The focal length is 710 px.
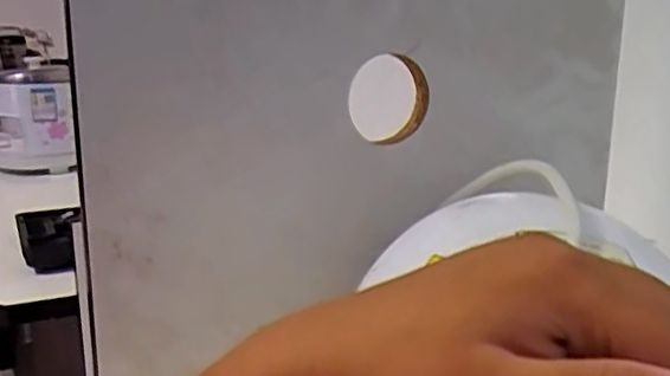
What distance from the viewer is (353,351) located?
19.3 centimetres

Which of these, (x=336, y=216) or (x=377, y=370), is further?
(x=336, y=216)

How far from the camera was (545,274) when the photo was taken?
0.185 m

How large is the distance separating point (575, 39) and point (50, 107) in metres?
1.126

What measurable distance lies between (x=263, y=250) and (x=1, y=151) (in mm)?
1165

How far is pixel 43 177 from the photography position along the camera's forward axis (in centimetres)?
143.3

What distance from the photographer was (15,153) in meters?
1.398

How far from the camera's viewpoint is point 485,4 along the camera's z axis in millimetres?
477

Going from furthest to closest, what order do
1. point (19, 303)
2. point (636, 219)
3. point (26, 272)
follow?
1. point (26, 272)
2. point (19, 303)
3. point (636, 219)

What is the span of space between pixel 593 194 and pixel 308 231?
0.807ft

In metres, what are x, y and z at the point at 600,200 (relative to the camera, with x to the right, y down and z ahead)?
(0.216, 0.010, 0.576)

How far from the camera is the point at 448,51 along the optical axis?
0.472 metres

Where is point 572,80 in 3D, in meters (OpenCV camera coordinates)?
(0.182, -0.082, 0.543)

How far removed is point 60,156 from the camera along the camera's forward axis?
1.432 meters

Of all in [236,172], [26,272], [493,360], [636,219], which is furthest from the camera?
[26,272]

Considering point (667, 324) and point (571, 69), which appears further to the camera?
point (571, 69)

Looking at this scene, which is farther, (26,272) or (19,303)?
(26,272)

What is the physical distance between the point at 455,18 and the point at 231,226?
19.9 centimetres

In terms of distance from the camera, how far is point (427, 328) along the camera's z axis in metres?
0.183

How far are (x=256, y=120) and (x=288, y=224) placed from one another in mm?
118

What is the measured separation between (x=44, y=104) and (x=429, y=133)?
1096 mm

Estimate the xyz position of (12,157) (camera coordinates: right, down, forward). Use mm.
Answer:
(-651, -61, 1427)

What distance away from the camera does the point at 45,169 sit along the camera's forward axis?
4.677 feet
